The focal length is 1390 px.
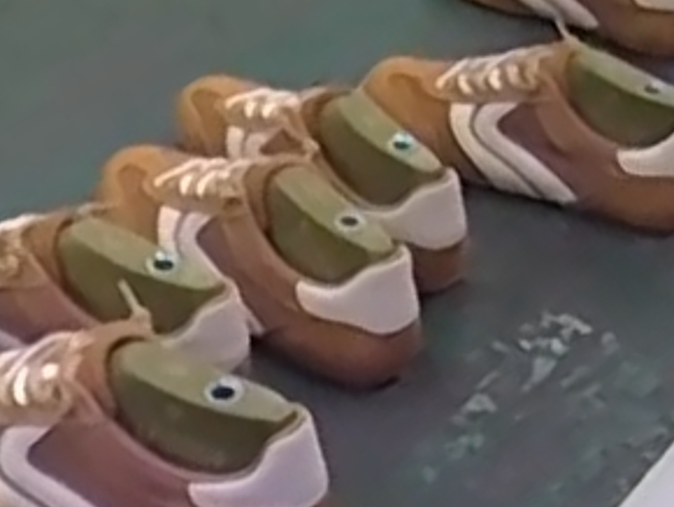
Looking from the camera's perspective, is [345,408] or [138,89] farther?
[138,89]

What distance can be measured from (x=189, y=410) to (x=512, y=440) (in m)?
0.177

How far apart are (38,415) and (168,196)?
21.1 cm

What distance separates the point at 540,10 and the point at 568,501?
0.562 m

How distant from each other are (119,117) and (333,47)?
0.197 metres

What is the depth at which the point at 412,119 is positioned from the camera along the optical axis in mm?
890

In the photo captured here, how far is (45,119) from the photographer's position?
0.973m

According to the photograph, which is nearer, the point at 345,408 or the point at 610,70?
the point at 345,408

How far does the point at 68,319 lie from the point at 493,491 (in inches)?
8.81

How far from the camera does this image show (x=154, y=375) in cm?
60.9

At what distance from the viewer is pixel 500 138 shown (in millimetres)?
878

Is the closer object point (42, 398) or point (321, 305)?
point (42, 398)

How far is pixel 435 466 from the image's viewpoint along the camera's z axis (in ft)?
2.229

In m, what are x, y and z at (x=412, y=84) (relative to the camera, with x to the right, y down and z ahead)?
(0.051, -0.113, 0.932)

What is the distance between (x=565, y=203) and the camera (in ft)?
2.863

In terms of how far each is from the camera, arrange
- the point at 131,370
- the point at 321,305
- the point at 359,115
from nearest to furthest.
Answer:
the point at 131,370 < the point at 321,305 < the point at 359,115

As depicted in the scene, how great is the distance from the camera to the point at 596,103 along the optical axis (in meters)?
0.849

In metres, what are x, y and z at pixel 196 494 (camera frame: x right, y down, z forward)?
(-0.060, 0.104, 0.606)

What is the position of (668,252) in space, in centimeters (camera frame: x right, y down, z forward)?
(20.7, -0.1, 86.1)

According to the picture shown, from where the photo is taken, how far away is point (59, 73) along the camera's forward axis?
103.0 cm

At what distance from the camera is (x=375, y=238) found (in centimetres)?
71.3

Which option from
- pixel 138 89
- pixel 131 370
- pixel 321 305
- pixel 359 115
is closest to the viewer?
pixel 131 370
